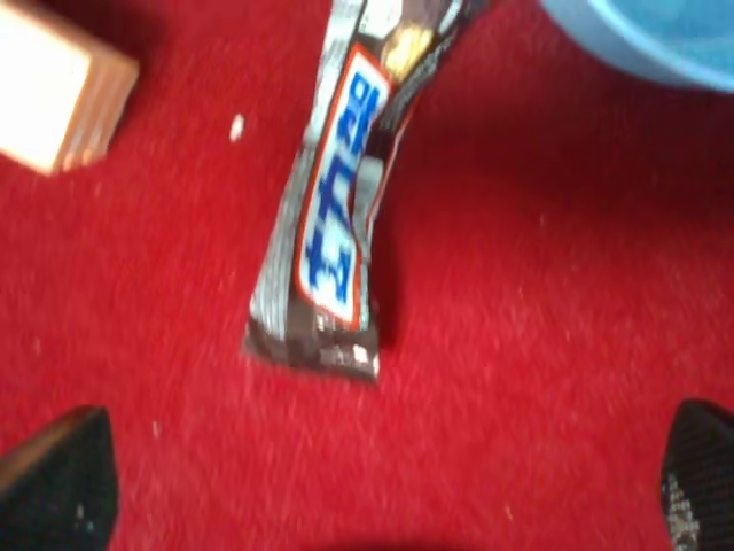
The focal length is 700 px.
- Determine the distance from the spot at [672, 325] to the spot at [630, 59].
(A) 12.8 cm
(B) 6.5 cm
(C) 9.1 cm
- (C) 9.1 cm
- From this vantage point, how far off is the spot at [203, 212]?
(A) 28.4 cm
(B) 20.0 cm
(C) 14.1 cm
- (B) 20.0 cm
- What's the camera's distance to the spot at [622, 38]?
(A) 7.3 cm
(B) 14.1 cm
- (B) 14.1 cm
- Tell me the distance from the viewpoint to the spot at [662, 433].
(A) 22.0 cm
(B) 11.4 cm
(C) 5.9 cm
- (A) 22.0 cm
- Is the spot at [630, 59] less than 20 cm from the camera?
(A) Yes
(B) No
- (A) Yes
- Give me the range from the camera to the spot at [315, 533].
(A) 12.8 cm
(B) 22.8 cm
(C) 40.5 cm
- (B) 22.8 cm
